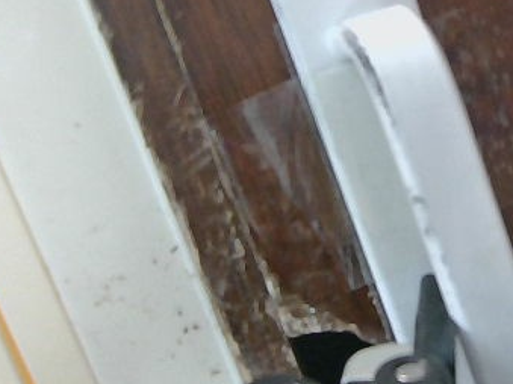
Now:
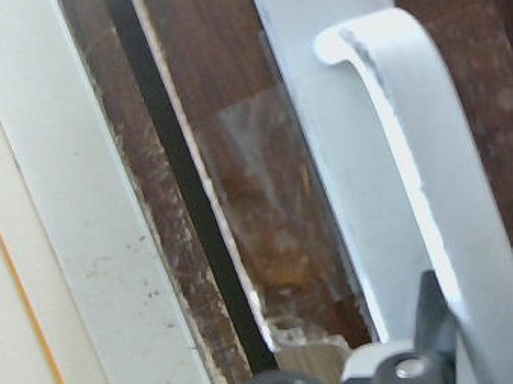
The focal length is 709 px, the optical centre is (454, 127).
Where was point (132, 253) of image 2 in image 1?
[160, 270]
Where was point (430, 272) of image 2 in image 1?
moved
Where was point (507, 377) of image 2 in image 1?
moved
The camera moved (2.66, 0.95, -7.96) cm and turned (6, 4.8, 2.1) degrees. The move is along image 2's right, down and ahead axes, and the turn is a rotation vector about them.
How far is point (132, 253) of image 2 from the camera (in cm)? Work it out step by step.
Same point in image 1: (160, 270)
Lens distortion: small
Corrected for the turn = (160, 270) rotated by (-6, -4.8, -2.1) degrees = (85, 369)
Shift in y = 369 - 253 = 116 px
Pixels from centre = 369 - 127 = 242 px
Depth = (focal length * move down - pixels from centre * move ahead) / shift = (709 * 0.95 - 242 * (-7.96)) / 116 = (673.55 - (-1926.32)) / 116 = 2599.87 / 116 = 22.4 cm
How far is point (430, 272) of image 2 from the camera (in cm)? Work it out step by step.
Same point in image 1: it moved, so can't triangulate
Estimated depth ≈ 14.7 cm
